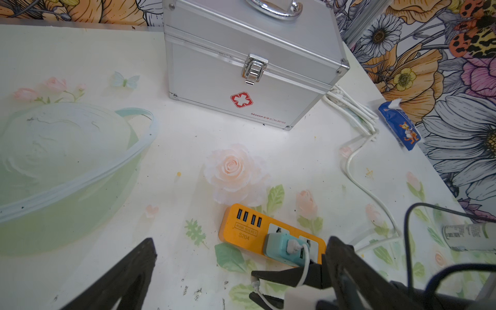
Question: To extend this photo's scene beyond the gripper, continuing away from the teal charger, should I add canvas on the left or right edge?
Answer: left

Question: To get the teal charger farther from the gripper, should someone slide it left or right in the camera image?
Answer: right

